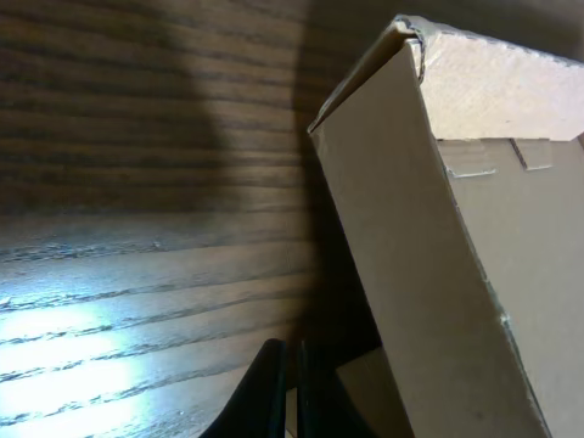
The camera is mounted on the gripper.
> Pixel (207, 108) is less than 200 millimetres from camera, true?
yes
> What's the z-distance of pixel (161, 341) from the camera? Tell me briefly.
119 millimetres or so.
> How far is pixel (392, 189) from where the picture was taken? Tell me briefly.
About 89 millimetres.
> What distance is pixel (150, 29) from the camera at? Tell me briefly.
Depth: 90 millimetres.
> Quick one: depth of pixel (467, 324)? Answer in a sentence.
The camera is 76 millimetres from pixel (467, 324).
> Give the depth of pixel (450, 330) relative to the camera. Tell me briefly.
Depth: 79 millimetres.
